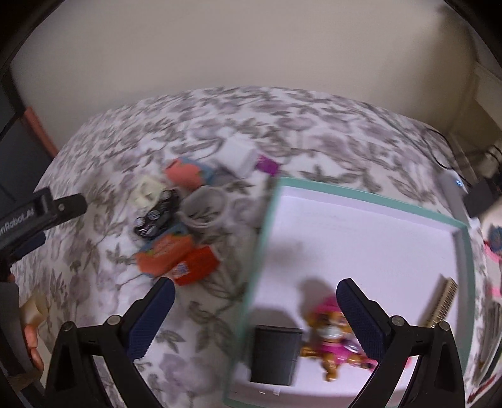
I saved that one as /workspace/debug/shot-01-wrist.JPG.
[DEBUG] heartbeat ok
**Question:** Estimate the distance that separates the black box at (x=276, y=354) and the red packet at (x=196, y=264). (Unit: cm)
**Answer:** 11 centimetres.

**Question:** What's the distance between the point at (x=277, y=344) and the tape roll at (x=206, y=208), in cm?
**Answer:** 17 centimetres.

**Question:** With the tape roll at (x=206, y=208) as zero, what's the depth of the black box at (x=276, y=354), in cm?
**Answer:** -12 centimetres.

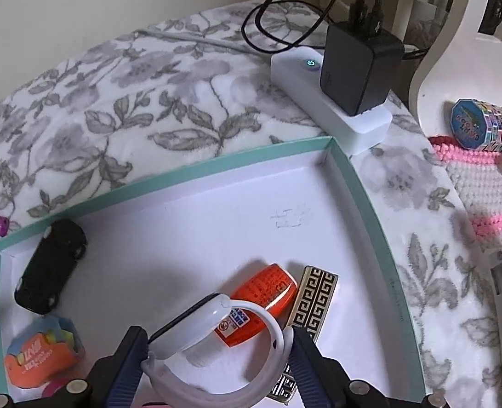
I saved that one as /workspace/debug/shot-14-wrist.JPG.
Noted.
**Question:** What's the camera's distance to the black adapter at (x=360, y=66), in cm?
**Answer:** 16 centimetres.

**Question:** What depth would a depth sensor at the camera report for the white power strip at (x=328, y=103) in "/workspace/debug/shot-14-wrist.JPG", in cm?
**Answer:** 21 centimetres.

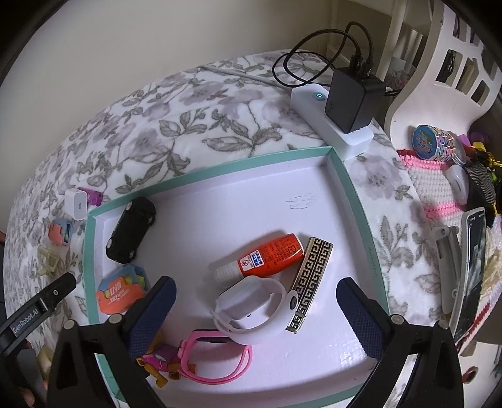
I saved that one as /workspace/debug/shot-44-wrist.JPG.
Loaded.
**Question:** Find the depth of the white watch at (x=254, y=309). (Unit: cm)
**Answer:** 14 centimetres.

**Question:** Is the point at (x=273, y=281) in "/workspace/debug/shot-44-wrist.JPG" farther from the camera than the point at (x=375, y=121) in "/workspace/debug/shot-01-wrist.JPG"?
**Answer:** No.

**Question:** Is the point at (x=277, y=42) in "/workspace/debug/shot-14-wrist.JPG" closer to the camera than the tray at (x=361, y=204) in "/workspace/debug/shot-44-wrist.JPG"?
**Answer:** No.

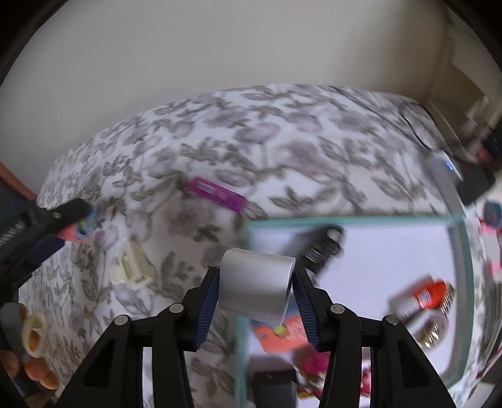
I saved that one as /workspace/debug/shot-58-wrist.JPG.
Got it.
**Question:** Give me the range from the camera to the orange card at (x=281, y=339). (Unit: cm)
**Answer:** 14 centimetres.

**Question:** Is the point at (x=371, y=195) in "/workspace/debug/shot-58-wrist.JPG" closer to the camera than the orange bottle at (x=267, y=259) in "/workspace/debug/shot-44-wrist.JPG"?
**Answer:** No.

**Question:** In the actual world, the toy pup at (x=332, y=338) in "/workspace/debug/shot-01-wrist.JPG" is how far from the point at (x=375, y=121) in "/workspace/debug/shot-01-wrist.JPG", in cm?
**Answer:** 39 centimetres.

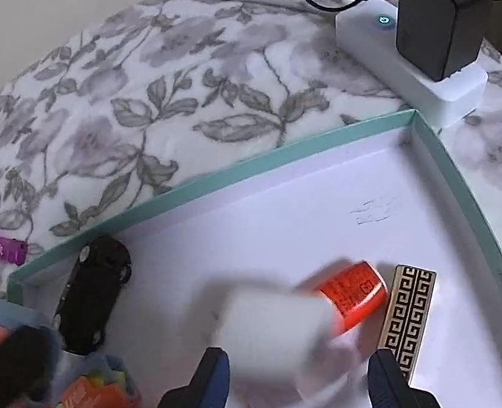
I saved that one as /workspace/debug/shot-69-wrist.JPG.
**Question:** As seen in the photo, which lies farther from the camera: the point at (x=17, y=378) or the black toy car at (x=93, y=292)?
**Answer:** The black toy car at (x=93, y=292).

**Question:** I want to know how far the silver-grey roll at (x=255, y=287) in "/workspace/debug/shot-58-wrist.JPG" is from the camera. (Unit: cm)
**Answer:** 11 centimetres.

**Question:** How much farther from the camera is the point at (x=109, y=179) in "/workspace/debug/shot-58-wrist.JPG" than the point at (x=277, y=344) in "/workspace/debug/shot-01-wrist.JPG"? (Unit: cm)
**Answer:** 17 centimetres.

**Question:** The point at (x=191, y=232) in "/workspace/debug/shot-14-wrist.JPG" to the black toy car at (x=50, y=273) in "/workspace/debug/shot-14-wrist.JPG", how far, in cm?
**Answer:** 11 centimetres.

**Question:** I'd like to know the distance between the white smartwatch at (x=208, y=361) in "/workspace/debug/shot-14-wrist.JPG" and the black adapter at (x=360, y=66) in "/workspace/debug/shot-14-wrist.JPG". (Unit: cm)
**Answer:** 21 centimetres.

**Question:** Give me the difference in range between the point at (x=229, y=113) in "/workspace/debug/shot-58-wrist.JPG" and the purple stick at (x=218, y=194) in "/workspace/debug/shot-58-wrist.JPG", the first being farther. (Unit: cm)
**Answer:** 8 centimetres.

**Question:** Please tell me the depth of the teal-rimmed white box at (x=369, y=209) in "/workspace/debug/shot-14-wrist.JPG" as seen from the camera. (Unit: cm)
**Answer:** 17 centimetres.

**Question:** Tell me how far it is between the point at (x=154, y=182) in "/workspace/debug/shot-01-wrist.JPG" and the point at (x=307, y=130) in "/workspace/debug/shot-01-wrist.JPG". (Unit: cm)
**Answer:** 24 centimetres.

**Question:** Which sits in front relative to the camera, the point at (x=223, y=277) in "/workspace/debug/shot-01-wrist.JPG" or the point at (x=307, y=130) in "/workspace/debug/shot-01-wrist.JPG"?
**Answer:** The point at (x=223, y=277) in "/workspace/debug/shot-01-wrist.JPG".

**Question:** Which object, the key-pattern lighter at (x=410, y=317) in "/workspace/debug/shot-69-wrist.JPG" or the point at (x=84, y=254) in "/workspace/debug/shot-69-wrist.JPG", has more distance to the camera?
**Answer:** The point at (x=84, y=254) in "/workspace/debug/shot-69-wrist.JPG".

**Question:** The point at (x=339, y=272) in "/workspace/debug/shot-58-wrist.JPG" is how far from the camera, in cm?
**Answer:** 18 centimetres.

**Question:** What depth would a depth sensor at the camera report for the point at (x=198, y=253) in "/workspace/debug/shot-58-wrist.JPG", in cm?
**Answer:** 21 centimetres.

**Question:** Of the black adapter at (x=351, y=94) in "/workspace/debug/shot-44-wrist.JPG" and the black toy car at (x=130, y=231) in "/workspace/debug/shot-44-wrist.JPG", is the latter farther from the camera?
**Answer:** Yes.

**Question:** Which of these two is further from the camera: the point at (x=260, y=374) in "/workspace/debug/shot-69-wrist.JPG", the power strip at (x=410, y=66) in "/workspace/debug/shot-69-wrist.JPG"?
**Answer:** The power strip at (x=410, y=66) in "/workspace/debug/shot-69-wrist.JPG".

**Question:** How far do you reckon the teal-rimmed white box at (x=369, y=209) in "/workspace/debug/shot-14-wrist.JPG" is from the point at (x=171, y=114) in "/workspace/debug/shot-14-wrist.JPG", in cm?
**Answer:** 19 centimetres.

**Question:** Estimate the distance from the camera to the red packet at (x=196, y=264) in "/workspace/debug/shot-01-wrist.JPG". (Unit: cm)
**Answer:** 18 centimetres.

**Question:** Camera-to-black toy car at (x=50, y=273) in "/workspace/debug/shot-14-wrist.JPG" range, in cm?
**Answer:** 16 centimetres.

